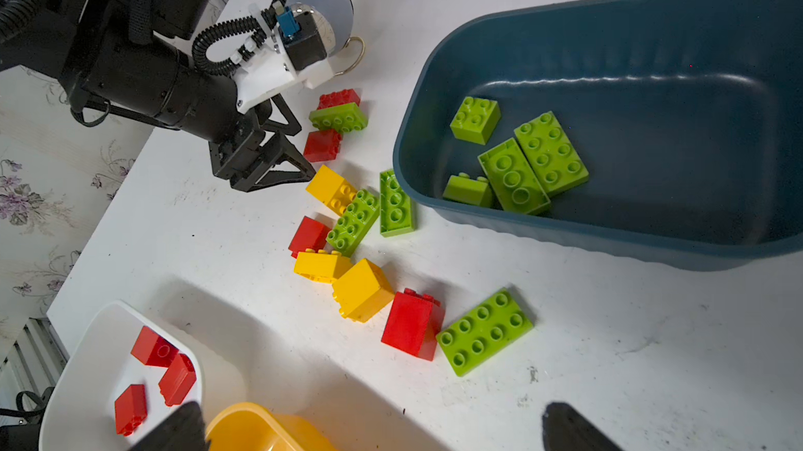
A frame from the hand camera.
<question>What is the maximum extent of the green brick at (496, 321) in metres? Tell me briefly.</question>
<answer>0.062 metres or so.</answer>
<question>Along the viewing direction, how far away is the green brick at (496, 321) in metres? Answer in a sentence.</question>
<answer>It's 0.250 metres away.</answer>
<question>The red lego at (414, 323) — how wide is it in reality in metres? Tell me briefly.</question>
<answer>Looks like 0.039 metres.</answer>
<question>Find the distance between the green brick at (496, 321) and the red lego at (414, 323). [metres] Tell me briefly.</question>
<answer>Looks like 0.059 metres.</answer>
